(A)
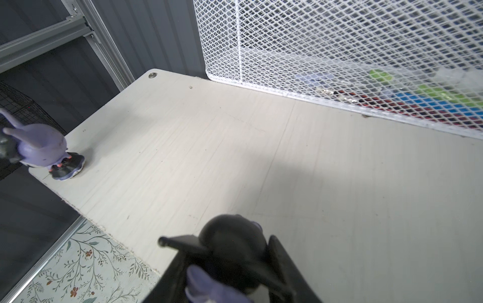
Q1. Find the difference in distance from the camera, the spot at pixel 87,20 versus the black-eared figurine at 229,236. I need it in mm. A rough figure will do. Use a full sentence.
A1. Taking the black-eared figurine at 229,236 as the reference, the spot at pixel 87,20 is farther away by 352mm.

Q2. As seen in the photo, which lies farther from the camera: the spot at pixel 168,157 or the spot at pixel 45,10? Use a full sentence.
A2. Depth comparison of the spot at pixel 168,157 and the spot at pixel 45,10: the farther is the spot at pixel 45,10.

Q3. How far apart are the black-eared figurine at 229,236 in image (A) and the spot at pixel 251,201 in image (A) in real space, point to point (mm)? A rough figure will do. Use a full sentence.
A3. The black-eared figurine at 229,236 in image (A) and the spot at pixel 251,201 in image (A) are 61mm apart.

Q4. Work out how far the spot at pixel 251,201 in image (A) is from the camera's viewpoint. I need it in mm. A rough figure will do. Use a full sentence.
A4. From where the picture was taken, the spot at pixel 251,201 in image (A) is about 136mm away.

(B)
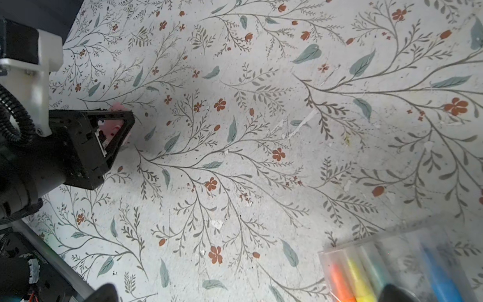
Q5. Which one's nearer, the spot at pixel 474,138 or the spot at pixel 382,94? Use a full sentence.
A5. Comparing the spot at pixel 474,138 with the spot at pixel 382,94, the nearer to the camera is the spot at pixel 474,138.

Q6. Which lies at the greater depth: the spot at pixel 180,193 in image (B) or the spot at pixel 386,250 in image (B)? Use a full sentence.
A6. Between the spot at pixel 180,193 in image (B) and the spot at pixel 386,250 in image (B), the object deeper in the scene is the spot at pixel 180,193 in image (B).

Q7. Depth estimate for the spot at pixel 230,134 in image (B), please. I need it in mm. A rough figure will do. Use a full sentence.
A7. The estimated depth of the spot at pixel 230,134 in image (B) from the camera is 319mm.

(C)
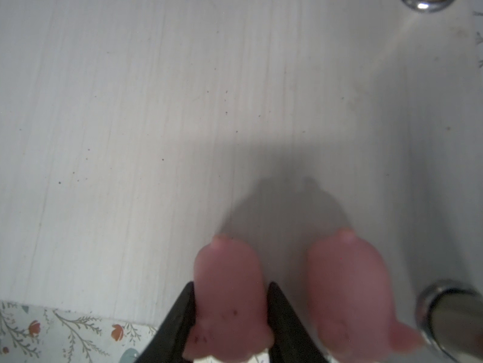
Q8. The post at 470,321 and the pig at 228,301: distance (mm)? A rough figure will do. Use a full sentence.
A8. The pig at 228,301 lies at a distance from the post at 470,321 of about 90mm.

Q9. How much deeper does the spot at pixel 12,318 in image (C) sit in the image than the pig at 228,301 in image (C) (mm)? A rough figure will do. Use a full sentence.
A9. The spot at pixel 12,318 in image (C) sits deeper in the scene than the pig at 228,301 in image (C), by 95mm.

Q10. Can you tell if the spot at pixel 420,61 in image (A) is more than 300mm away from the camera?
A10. Nope

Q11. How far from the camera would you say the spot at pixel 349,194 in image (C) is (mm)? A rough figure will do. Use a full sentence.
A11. The distance between the lens and the spot at pixel 349,194 in image (C) is 103mm.

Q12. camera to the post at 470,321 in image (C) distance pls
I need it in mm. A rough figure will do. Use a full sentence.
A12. The post at 470,321 in image (C) has a depth from the camera of 80mm.

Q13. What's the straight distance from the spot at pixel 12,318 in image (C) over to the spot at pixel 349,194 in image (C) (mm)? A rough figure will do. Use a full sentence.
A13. The distance separating the spot at pixel 12,318 in image (C) and the spot at pixel 349,194 in image (C) is roughly 287mm.

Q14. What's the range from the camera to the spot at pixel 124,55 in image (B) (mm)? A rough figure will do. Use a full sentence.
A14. Relative to the camera, the spot at pixel 124,55 in image (B) sits at a depth of 463mm.

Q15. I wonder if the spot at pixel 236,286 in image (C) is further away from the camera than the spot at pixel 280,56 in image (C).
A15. Nope

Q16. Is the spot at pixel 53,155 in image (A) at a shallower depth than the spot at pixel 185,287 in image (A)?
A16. Nope

